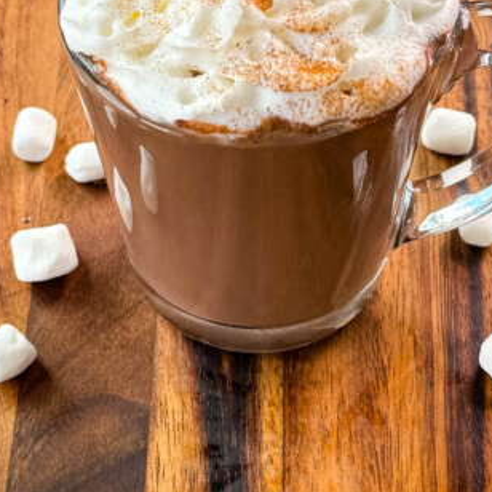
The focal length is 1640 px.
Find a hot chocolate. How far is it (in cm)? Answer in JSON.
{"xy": [257, 80], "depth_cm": 34.1}
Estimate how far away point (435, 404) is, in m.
0.41
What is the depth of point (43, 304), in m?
0.43
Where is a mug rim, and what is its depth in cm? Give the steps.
Location: (253, 133)
Opposite edges: (77, 72), (396, 111)
Apparent size = sqrt((396 - 77)^2 + (111 - 72)^2) = 321 px
Real size: about 6.7 cm
Distance = focal length * real size / apparent size = 1640 * 6.7 / 321 = 34.2 cm
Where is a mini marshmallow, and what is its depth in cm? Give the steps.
Location: (43, 253)
Opposite edges: (13, 259), (74, 246)
Apparent size = sqrt((74 - 13)^2 + (259 - 246)^2) = 62 px
Real size: about 1.6 cm
Distance = focal length * real size / apparent size = 1640 * 1.6 / 62 = 42.3 cm
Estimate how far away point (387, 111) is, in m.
0.35
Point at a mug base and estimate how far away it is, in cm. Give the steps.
Location: (259, 334)
Opposite edges: (166, 318), (358, 312)
Apparent size = sqrt((358 - 166)^2 + (318 - 312)^2) = 192 px
Real size: about 4.9 cm
Distance = focal length * real size / apparent size = 1640 * 4.9 / 192 = 41.9 cm
